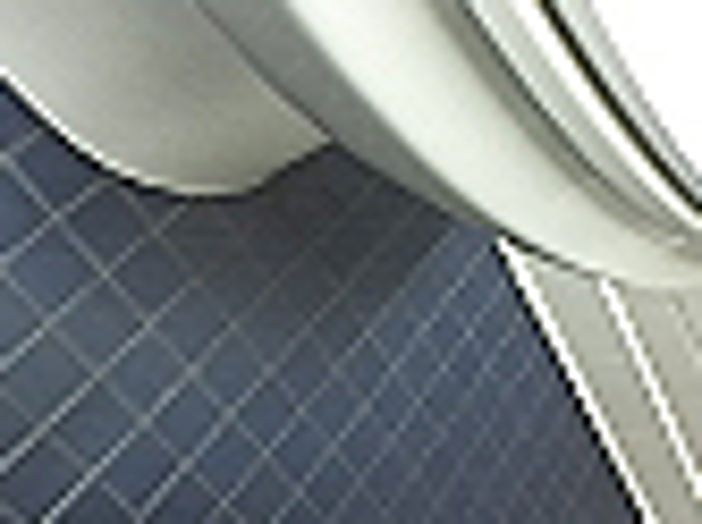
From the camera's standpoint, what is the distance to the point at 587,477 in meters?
0.963

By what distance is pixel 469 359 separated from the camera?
2.707 feet

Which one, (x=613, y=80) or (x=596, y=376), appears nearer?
(x=613, y=80)

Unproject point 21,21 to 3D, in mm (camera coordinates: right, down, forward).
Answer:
(-199, -146, 503)

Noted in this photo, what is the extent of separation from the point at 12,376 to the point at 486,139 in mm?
409

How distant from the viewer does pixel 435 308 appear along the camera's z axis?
2.607 feet

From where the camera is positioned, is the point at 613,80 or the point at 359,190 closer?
the point at 613,80

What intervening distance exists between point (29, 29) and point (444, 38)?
36.5cm

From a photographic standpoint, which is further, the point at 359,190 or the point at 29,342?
the point at 359,190

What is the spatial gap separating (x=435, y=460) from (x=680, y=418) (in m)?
0.333

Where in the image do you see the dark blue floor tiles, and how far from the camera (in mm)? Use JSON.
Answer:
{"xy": [4, 376], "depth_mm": 531}

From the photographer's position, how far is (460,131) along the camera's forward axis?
9.76 inches

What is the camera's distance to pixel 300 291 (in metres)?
0.686

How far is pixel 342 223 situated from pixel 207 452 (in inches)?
9.40

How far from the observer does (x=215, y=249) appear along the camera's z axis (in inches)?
24.97

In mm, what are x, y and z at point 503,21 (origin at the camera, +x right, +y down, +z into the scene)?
(40, -63, 201)

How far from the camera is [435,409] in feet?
2.585

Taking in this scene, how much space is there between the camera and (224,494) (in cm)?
62.7
